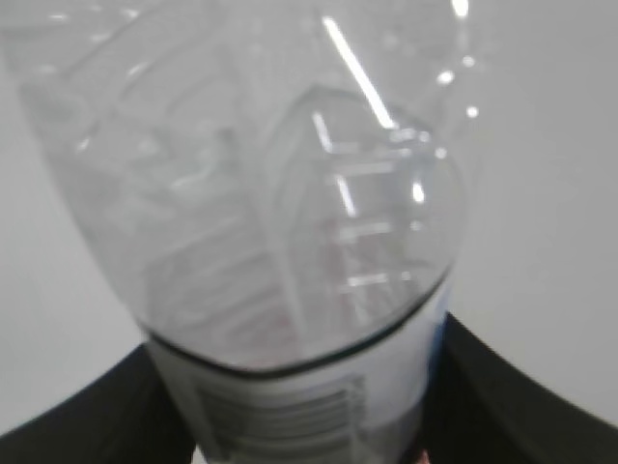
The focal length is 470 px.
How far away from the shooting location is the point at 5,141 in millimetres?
299

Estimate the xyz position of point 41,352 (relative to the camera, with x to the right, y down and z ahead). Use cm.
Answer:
(-16.3, 8.3, 28.9)

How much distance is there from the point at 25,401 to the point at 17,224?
106mm

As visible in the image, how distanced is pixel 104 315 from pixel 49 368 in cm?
4.2

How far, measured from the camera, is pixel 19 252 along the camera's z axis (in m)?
0.30

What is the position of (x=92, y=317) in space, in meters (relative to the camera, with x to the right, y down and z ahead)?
(-0.134, 0.063, 0.292)

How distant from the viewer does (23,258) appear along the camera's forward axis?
0.30 metres

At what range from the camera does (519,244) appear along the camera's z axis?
10.07 inches

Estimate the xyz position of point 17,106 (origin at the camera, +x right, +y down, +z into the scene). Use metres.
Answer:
(-0.194, -0.071, 0.315)

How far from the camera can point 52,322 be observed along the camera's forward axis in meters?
0.29

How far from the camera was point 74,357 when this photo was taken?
289mm

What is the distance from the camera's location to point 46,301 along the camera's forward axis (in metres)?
0.29

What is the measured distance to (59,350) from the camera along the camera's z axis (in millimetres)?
287

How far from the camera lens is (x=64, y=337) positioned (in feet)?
0.95
